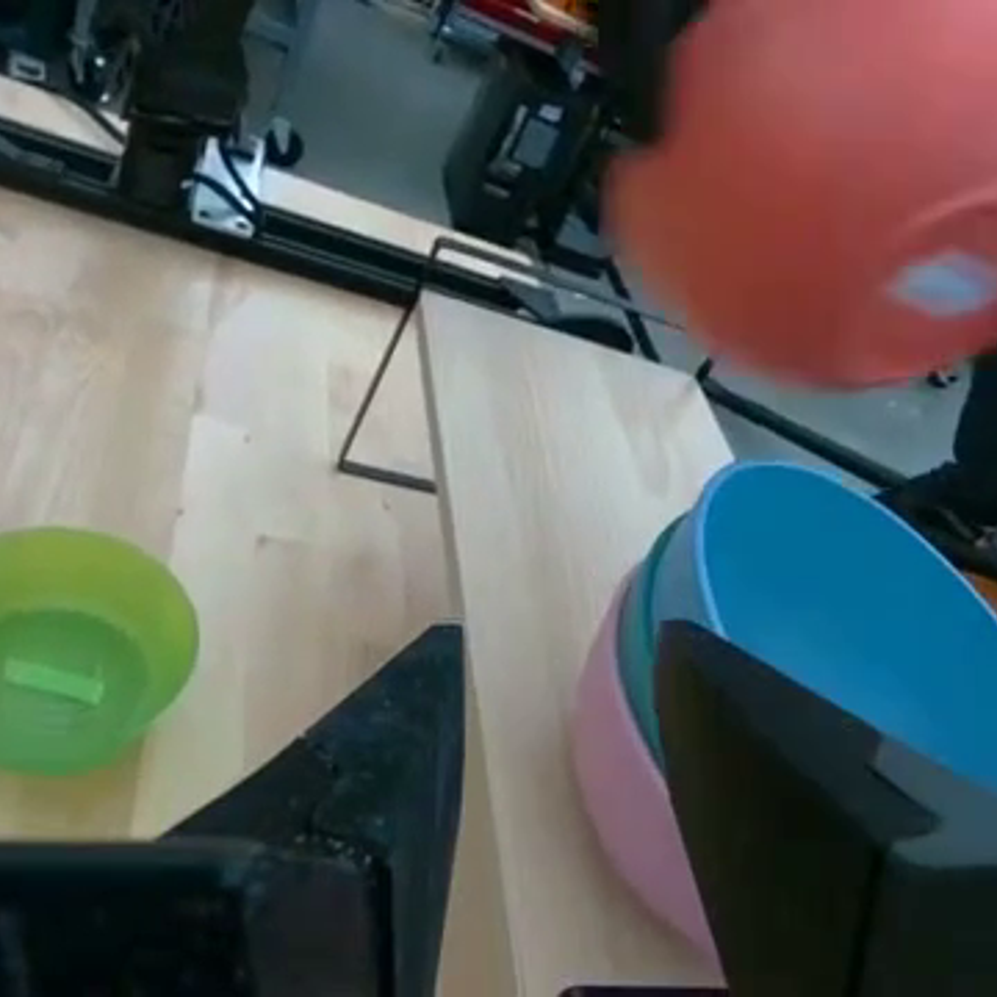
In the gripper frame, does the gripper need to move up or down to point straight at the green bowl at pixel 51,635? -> You'd move down.
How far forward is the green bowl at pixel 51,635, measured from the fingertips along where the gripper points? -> Around 28.8cm to go.
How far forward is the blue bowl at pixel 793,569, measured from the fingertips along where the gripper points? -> Around 19.4cm to go.
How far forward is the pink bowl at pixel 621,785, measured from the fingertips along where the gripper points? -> Around 12.9cm to go.
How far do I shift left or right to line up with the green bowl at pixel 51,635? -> 21.0cm left, roughly.
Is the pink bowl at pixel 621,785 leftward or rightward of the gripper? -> The answer is right.
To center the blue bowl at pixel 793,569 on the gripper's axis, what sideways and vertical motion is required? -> Move the gripper 10.6cm right and 7.6cm down.
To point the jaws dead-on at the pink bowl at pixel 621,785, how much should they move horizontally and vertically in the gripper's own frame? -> You'd move 3.7cm right and 11.7cm down.
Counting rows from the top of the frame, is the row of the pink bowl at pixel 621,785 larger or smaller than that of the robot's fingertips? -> The row number is larger for the pink bowl at pixel 621,785.
